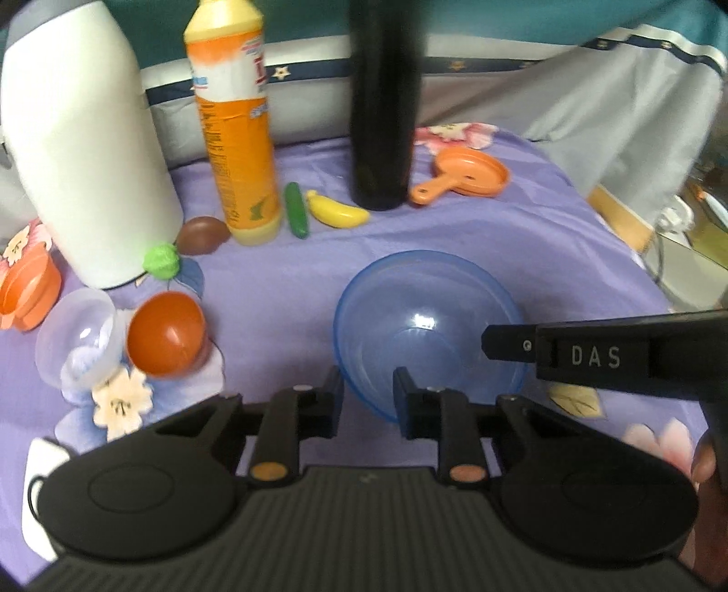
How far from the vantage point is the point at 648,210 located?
38.4cm

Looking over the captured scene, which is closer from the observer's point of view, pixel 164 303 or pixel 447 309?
pixel 447 309

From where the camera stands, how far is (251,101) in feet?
0.649

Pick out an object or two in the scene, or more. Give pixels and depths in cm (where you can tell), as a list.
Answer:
- orange cup (27,292)
- clear blue bowl (428,328)
- white jug (87,146)
- clear small bowl (78,342)
- black flask (385,105): 25.2 cm
- small orange bowl (166,335): 22.0 cm

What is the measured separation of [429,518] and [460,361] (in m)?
0.134

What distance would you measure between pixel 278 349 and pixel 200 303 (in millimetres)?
84

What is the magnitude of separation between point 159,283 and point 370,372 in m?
0.222

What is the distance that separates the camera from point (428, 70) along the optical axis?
0.970ft

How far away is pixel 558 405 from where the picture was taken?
0.213 metres

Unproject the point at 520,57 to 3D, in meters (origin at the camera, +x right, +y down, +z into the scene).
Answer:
(0.173, -0.263, 0.283)

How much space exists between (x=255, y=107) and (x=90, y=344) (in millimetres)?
246

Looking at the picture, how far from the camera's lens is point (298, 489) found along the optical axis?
0.055 m

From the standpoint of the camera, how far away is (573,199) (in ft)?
1.261

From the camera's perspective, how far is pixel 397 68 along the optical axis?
0.227 metres

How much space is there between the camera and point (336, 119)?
353 mm

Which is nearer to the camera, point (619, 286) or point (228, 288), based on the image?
point (228, 288)

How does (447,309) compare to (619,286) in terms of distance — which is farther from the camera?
(619,286)

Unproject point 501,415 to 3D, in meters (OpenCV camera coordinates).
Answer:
(0.039, 0.036, 0.088)
